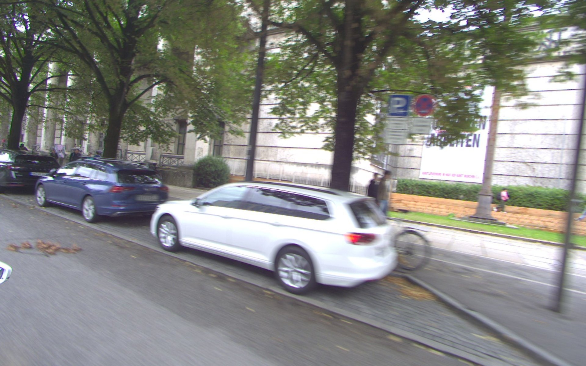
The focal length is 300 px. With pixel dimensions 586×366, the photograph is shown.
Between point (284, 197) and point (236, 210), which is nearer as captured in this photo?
point (284, 197)

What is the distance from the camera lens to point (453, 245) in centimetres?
885

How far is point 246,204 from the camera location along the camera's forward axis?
4797 mm

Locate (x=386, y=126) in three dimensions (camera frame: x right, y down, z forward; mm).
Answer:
(1814, -1224, 5920)

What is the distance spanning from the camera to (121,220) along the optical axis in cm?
811

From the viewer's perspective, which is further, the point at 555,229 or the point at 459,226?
the point at 555,229

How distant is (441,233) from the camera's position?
11130 millimetres

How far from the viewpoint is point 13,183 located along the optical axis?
9.97m

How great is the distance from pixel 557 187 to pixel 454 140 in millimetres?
21513

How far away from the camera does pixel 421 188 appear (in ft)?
74.5

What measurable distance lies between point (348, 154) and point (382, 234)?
2.84 metres

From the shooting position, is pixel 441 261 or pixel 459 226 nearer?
pixel 441 261

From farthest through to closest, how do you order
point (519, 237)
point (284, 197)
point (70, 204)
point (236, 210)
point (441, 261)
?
1. point (519, 237)
2. point (70, 204)
3. point (441, 261)
4. point (236, 210)
5. point (284, 197)

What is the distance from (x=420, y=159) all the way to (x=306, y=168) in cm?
1247

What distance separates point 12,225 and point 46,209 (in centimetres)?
247

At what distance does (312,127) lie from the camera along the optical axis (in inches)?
501

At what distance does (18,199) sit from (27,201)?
0.57 metres

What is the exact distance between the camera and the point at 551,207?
748 inches

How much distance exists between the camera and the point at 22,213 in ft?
25.6

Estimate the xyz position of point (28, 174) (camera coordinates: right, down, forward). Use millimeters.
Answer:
(-9079, -569, 10289)

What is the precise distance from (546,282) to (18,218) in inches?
448

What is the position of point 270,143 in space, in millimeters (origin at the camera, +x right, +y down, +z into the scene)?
(-1906, -3678, 23977)

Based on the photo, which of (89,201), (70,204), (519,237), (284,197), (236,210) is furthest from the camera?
(519,237)
